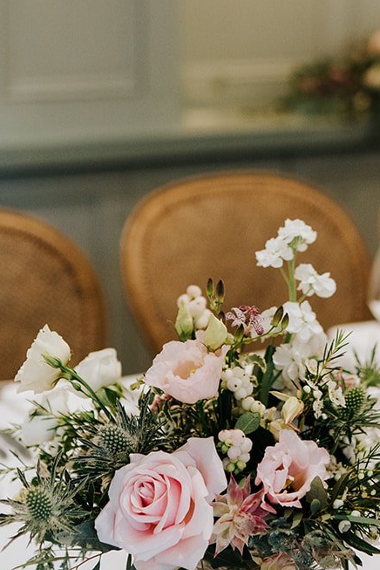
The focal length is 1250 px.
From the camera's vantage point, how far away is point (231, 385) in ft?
2.90

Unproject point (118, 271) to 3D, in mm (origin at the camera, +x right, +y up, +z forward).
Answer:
(-178, 35, 3193)

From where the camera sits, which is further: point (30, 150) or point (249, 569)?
point (30, 150)

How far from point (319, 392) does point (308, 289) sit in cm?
8

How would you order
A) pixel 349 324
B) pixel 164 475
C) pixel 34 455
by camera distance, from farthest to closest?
1. pixel 349 324
2. pixel 34 455
3. pixel 164 475

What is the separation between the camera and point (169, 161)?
10.4 feet

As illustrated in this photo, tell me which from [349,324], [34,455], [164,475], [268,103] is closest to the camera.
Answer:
[164,475]

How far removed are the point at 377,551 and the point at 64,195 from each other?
7.36 ft

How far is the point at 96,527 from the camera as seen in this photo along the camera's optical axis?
2.79 ft

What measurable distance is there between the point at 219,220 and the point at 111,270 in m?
1.02

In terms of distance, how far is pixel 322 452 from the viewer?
2.82ft

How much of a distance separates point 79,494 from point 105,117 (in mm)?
2349

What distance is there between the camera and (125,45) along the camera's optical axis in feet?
10.4

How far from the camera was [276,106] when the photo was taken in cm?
374

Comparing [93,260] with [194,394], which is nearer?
[194,394]

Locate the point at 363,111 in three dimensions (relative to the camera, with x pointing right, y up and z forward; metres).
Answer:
(0.48, 0.48, 3.42)

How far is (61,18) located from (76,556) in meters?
2.26

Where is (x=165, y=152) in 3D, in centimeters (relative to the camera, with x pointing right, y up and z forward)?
(-6, 33, 312)

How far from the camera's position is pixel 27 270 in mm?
1908

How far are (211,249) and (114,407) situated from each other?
123 cm

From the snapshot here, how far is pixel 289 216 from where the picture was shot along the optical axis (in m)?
2.14

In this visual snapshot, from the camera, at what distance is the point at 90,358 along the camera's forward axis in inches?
36.3

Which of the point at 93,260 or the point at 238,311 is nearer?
the point at 238,311
